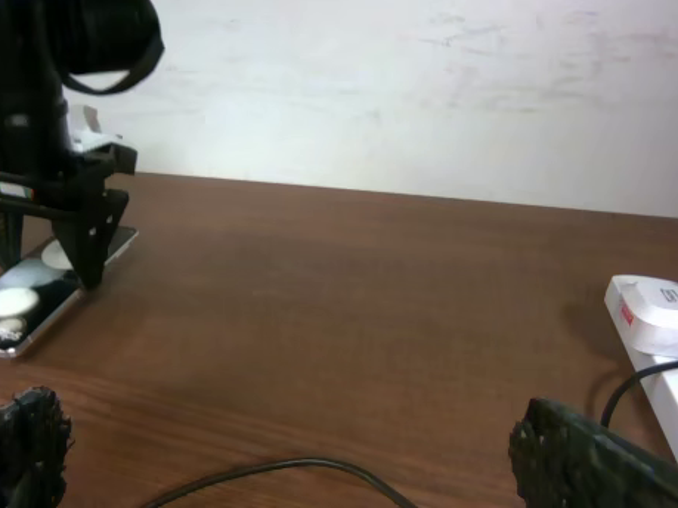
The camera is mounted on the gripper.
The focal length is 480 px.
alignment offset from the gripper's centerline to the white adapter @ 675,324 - 24.0 cm right, 10.2 cm down.
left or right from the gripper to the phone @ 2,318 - Left.
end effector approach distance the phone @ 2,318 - 22.5 cm.
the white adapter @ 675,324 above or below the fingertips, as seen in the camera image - Above.
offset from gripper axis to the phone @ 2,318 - 22.0 cm left, 12.9 cm down.
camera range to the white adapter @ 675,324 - 30.2 cm.
